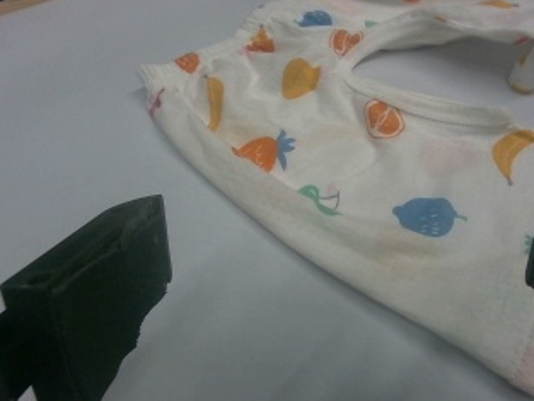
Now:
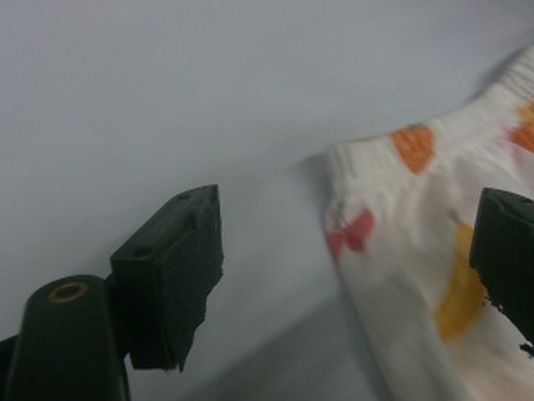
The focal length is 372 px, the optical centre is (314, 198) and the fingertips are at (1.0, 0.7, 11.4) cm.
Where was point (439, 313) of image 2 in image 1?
[210, 122]
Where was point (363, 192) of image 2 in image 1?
[162, 84]
